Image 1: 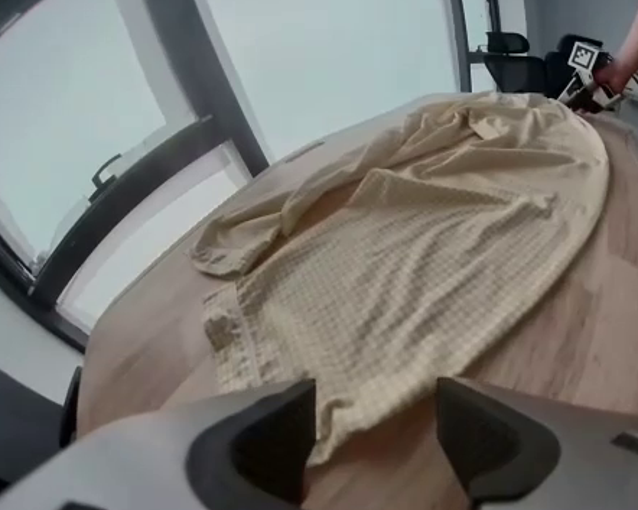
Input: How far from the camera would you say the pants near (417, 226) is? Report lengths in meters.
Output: 0.193 m.
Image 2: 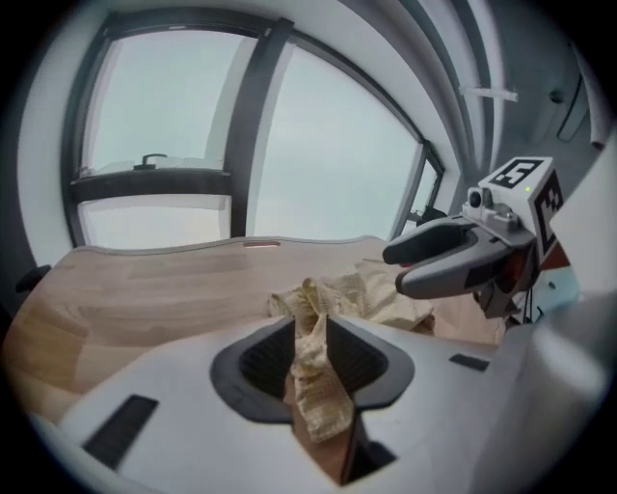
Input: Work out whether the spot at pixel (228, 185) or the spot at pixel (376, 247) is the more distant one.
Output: The spot at pixel (376, 247).
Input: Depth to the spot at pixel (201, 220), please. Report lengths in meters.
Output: 0.602 m.
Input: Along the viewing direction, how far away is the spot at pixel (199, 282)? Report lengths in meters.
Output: 0.240 m.
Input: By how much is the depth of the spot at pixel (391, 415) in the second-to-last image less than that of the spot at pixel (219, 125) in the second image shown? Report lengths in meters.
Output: 0.380 m.
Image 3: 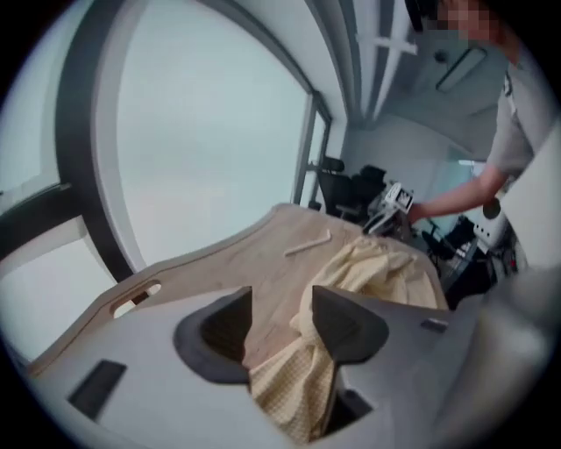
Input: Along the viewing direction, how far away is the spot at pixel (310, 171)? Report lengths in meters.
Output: 1.880 m.
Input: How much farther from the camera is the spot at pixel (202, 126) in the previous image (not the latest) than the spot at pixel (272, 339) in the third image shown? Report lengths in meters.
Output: 0.285 m.
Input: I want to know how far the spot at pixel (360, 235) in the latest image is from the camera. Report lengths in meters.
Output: 0.495 m.
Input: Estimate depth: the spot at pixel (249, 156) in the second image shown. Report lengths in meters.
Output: 0.532 m.
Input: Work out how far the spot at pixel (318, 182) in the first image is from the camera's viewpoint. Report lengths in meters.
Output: 0.284 m.
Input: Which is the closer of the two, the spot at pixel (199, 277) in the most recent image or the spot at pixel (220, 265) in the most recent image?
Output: The spot at pixel (199, 277) in the most recent image.
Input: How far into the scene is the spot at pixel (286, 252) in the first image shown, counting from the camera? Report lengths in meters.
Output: 0.245 m.
